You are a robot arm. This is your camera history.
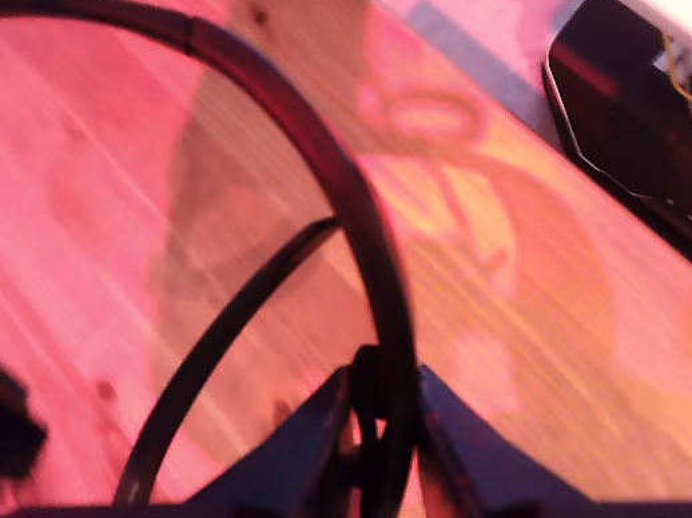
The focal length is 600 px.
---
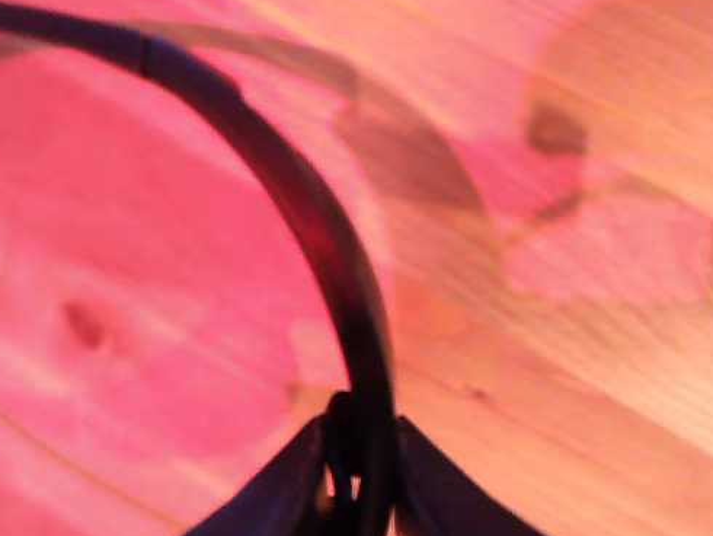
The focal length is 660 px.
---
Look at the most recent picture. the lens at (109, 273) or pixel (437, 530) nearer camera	pixel (437, 530)
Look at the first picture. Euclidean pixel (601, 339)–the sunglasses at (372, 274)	12.7 centimetres
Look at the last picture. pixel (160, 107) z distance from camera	15.5 centimetres
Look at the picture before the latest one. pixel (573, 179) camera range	20.3 centimetres
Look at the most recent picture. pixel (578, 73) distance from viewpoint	12.9 centimetres
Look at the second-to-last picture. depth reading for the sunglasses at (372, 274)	10.6 centimetres
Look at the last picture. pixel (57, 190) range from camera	17.1 centimetres
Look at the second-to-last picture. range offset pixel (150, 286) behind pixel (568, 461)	9.6 centimetres
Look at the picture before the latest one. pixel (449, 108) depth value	22.4 centimetres
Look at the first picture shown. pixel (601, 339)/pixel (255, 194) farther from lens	pixel (255, 194)
